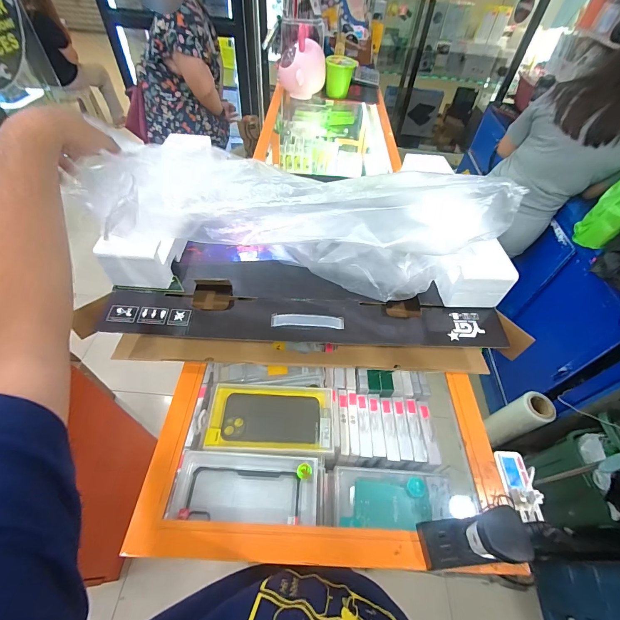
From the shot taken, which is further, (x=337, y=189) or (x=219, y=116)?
(x=219, y=116)

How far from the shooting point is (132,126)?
5.500 ft

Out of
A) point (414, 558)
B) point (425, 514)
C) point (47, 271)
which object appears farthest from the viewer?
point (425, 514)

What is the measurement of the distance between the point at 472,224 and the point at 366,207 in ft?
0.429

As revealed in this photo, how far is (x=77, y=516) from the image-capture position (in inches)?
8.50

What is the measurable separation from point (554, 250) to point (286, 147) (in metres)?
1.183

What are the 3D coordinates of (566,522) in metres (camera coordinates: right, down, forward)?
(0.944, 0.780, 1.149)

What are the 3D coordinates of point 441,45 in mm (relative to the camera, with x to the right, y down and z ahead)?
(897, -1798, 2128)

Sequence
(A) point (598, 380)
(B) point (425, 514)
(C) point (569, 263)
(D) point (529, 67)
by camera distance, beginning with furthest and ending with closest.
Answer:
(D) point (529, 67) → (C) point (569, 263) → (A) point (598, 380) → (B) point (425, 514)

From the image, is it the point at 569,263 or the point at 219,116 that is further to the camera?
the point at 219,116

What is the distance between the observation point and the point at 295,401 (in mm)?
509

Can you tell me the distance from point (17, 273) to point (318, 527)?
1.336 feet

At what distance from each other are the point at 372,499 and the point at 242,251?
0.466 m

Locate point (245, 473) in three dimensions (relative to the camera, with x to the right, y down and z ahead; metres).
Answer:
(-0.090, 0.229, 0.437)

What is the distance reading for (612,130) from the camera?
1.033 meters

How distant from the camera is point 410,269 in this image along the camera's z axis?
0.432 meters

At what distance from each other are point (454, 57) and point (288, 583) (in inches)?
115.62

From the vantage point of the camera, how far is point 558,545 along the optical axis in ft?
3.877

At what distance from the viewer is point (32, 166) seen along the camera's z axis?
0.287 meters

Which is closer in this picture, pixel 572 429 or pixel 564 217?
pixel 572 429

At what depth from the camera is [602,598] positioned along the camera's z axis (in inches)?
38.05

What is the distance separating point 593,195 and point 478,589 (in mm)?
1624

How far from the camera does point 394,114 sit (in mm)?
2342
